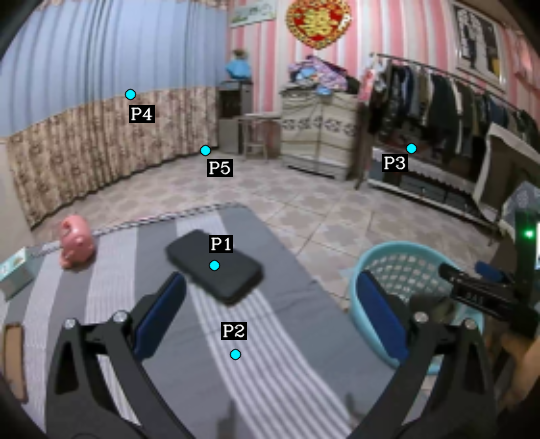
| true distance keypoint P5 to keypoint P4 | 1.489 m |
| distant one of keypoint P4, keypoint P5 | Keypoint P5 |
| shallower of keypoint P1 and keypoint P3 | Keypoint P1 |
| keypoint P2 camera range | 0.185 m |
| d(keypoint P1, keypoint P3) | 2.314 m |
